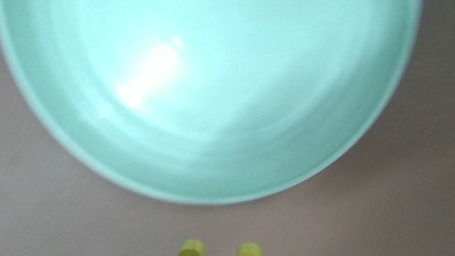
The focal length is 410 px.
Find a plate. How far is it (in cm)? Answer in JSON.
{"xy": [216, 85], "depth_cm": 21.9}
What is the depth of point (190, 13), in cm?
21.0
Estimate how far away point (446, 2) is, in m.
0.21
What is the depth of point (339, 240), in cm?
25.0
